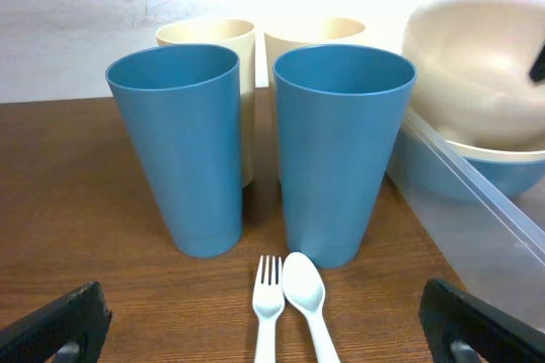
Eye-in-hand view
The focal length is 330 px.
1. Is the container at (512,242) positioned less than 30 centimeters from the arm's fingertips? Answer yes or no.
Yes
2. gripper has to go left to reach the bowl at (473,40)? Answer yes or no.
No
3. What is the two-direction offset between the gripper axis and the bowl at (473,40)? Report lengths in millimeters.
197 millimeters to the right, 57 millimeters up
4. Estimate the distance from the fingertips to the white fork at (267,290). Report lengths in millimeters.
181 millimeters
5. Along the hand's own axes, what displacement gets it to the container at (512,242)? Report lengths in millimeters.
155 millimeters to the right, 52 millimeters down, 97 millimeters forward
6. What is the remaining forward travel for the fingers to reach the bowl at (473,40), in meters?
0.267 meters
